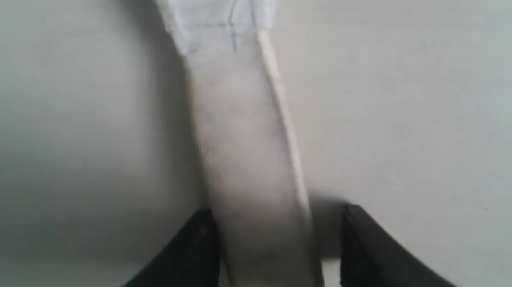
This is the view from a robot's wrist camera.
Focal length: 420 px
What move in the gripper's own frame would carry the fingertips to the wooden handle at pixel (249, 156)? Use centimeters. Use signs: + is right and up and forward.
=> [-0.7, +3.1, -1.0]
